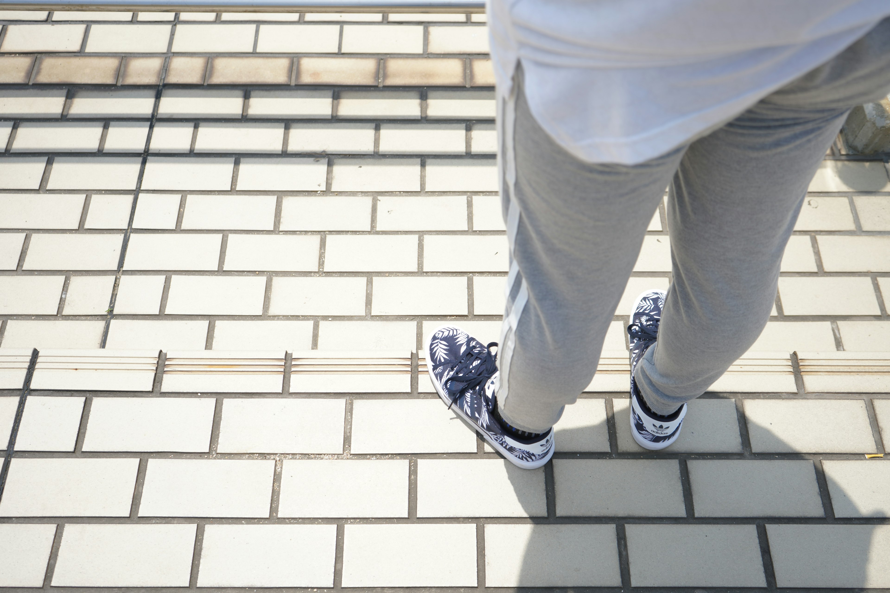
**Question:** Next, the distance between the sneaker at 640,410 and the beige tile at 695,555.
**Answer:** 8.9 inches.

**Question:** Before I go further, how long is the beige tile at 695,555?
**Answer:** 7.8 inches.

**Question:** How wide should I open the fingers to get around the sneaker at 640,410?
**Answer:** 3.7 inches.

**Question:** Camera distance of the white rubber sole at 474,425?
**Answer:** 47.6 inches.

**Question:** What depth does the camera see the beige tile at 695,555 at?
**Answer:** 45.2 inches.

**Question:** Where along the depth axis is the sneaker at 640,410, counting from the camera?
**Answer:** 46.7 inches.

